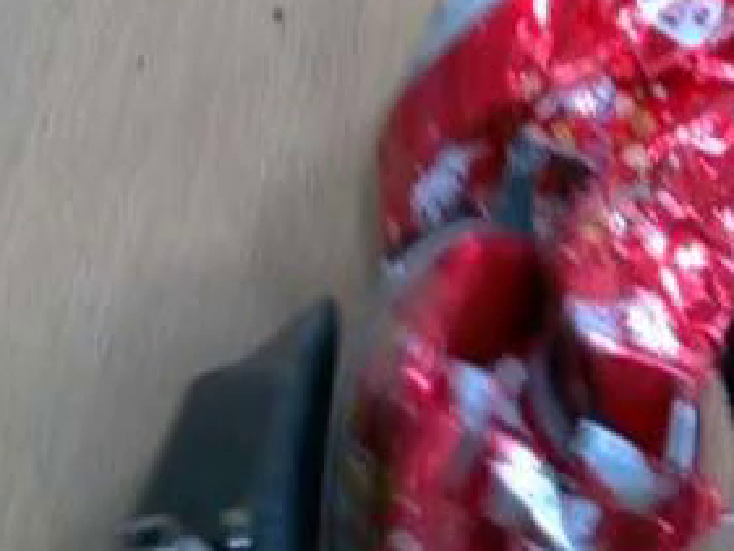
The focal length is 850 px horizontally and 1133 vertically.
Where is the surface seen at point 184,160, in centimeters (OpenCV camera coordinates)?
(-3.6, -1.7, 17.6)

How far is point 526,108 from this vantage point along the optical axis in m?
0.126

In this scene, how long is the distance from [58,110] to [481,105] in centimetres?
9.7

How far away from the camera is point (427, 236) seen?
13.2 cm

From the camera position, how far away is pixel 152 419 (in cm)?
15.8

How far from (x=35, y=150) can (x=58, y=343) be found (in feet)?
0.110

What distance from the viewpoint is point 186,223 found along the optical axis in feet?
0.561

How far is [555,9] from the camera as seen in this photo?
0.125 metres

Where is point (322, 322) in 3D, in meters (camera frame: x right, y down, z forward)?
(-0.006, 0.005, 0.128)

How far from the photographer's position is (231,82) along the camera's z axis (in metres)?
0.181

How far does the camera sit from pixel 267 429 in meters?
0.104

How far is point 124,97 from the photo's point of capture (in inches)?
7.17

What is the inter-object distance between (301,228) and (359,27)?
3.7 centimetres

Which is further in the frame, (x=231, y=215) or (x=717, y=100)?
(x=231, y=215)

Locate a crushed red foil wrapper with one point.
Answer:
(568, 403)
